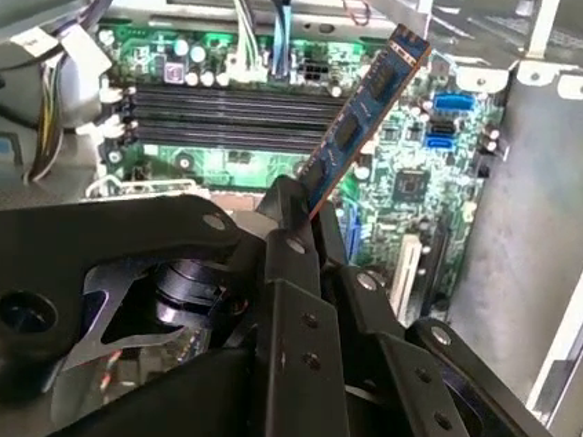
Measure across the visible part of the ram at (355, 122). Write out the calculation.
Real size ≈ 4.9 cm
Edge pixels: (307, 192), (417, 35)
Apparent size = sqrt((417 - 307)^2 + (192 - 35)^2) = 192 px
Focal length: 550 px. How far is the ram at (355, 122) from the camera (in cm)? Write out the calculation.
Distance from the camera = focal length * real size / apparent size = 550 * 4.9 / 192 = 14.0 cm
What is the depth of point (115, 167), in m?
0.347
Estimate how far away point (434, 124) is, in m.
0.332
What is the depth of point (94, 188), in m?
0.334
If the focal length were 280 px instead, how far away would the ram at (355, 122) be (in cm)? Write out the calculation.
Distance from the camera = focal length * real size / apparent size = 280 * 4.9 / 192 = 7.1 cm
